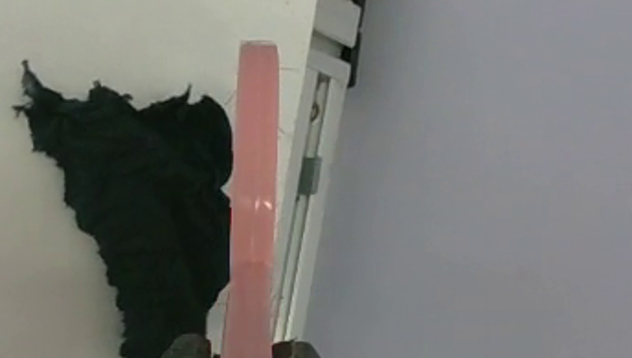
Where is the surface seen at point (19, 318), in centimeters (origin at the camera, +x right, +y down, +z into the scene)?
(-10.4, 4.9, 26.9)

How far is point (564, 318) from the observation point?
29.4cm

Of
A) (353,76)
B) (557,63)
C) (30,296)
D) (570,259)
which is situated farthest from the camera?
(353,76)

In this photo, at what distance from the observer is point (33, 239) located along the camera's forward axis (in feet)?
0.900

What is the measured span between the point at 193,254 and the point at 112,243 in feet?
0.103

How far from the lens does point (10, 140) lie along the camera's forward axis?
0.270 metres

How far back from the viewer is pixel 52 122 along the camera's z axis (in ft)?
0.916

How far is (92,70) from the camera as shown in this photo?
0.293m

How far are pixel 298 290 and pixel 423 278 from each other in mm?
60

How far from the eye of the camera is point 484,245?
0.328m

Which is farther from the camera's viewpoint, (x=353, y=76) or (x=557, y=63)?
(x=353, y=76)

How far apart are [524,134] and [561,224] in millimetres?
42

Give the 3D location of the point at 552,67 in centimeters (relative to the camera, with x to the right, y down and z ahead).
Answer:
(9.2, -4.3, 32.6)

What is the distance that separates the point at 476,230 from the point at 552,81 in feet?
0.214

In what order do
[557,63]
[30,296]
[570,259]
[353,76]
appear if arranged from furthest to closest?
[353,76], [557,63], [570,259], [30,296]

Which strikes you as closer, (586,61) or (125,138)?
(125,138)

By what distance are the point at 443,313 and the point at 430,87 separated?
4.09 inches

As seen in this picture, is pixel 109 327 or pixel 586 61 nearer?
pixel 109 327

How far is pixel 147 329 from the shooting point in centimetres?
29.4

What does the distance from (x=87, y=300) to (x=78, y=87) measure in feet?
0.255

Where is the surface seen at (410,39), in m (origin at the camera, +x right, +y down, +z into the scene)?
(0.044, -0.065, 0.388)

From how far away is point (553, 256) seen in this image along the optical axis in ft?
0.998

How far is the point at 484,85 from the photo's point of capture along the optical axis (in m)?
0.349
